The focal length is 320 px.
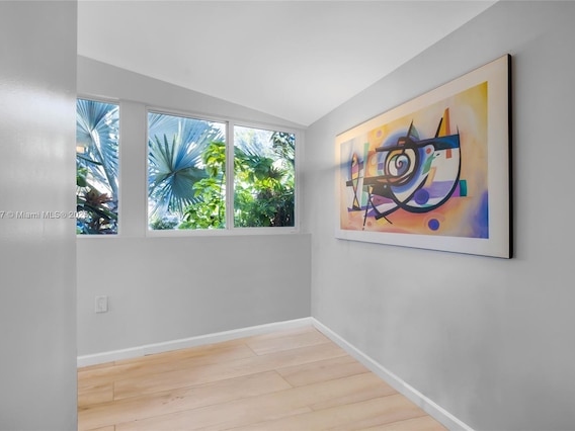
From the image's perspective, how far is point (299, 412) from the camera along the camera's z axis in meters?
1.82

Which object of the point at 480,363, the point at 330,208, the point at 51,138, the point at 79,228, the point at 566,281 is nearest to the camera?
the point at 51,138

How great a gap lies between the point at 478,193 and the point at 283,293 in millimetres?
2101

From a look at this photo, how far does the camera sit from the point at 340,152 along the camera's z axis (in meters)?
2.66

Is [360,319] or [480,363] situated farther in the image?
[360,319]

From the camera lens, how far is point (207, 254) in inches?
111

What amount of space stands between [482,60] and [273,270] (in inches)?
90.6

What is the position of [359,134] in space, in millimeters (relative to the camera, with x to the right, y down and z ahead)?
(543, -613, 2400)

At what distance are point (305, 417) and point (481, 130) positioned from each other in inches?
68.8

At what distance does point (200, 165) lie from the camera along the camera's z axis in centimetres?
289

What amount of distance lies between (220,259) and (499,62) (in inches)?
93.7

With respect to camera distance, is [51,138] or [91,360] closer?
[51,138]

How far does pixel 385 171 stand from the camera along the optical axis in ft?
6.95

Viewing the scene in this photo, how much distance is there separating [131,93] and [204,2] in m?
1.22

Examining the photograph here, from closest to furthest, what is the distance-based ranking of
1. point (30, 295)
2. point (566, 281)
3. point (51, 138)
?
point (30, 295) < point (51, 138) < point (566, 281)

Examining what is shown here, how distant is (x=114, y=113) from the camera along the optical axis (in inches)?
101

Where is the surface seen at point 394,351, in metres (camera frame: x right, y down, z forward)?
(0.70, 0.90, 2.11)

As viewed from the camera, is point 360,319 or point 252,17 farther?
point 360,319

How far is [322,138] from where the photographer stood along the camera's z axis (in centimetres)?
304

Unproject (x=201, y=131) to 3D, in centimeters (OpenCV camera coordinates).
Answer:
(-79, -78, 293)

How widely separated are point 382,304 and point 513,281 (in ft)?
3.15

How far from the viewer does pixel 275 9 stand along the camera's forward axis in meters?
1.70

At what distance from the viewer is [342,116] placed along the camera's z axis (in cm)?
270
